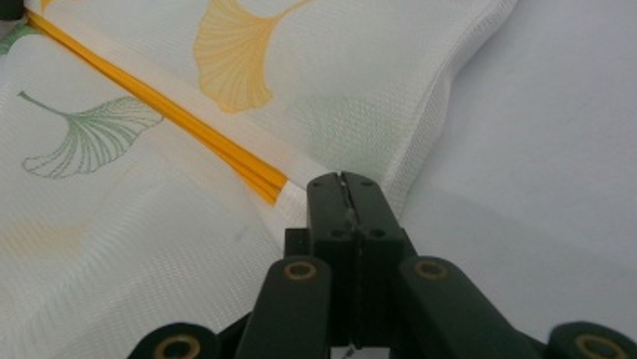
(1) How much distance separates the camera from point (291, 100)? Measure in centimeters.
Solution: The camera is 11.7 cm from point (291, 100).
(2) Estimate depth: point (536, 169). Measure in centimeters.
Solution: Depth: 10.1 cm.
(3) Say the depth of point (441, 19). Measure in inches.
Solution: Depth: 4.9 in.
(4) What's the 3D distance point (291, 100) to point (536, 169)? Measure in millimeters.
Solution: About 68 mm, straight-line.
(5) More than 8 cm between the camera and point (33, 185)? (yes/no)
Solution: yes
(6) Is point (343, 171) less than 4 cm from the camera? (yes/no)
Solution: no
